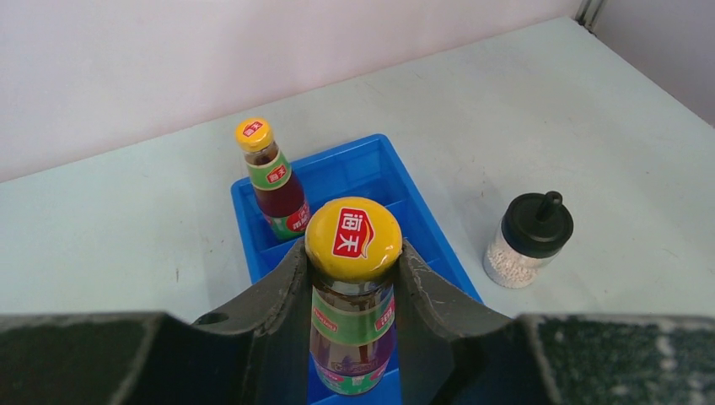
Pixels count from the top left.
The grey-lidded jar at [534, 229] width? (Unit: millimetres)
Approx. 60 millimetres.
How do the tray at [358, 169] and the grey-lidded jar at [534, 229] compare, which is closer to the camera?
The grey-lidded jar.
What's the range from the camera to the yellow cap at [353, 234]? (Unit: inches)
Approx. 4.7 inches.
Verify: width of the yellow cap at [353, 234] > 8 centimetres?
No.
